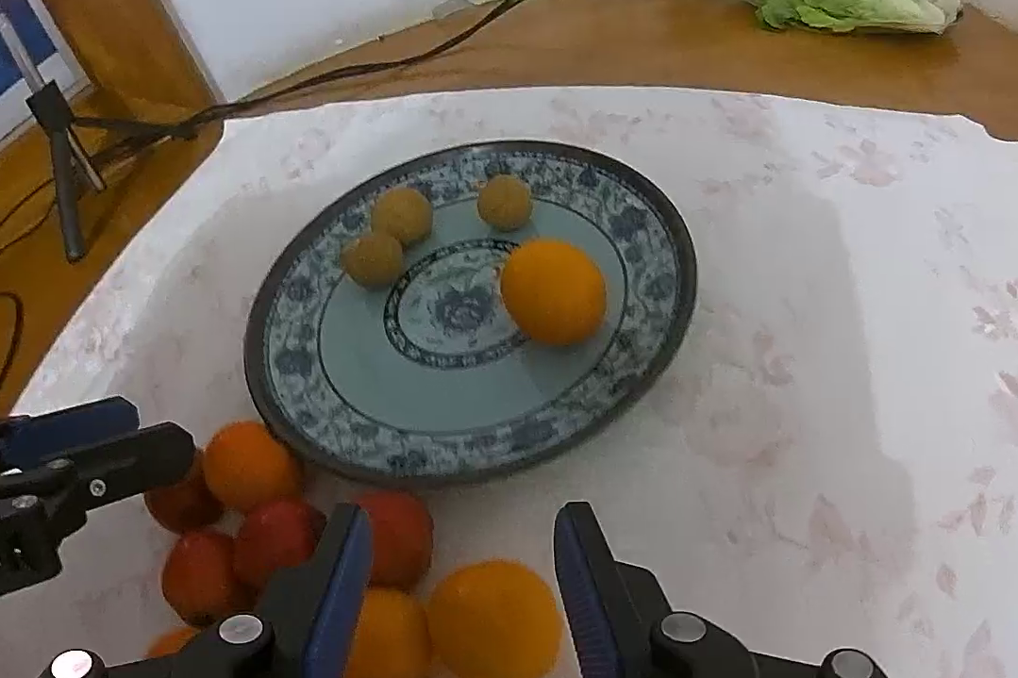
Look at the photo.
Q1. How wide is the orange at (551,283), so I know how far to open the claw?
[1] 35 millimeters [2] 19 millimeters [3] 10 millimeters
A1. [1] 35 millimeters

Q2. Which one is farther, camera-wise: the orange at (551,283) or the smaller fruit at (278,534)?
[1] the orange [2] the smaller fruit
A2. [1] the orange

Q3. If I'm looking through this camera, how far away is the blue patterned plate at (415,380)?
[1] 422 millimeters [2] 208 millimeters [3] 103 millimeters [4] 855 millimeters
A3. [2] 208 millimeters

